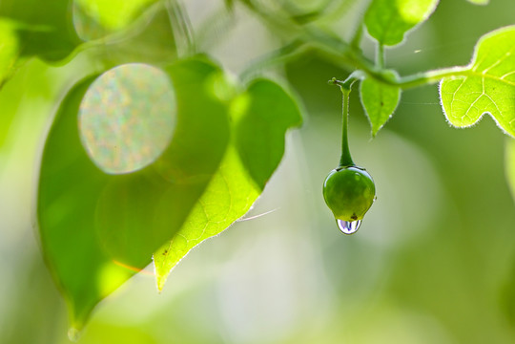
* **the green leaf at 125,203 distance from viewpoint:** 13.1 cm
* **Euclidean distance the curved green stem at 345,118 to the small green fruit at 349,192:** 1.1 cm
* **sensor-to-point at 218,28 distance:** 16.4 cm
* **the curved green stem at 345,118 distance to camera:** 13.9 cm
